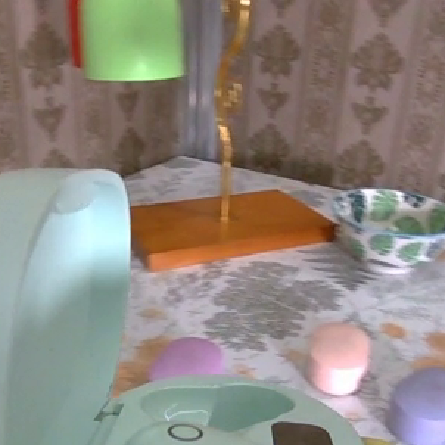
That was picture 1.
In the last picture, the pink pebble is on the right.
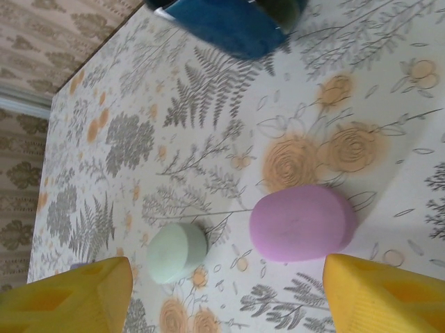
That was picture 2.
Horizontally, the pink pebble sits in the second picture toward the right.
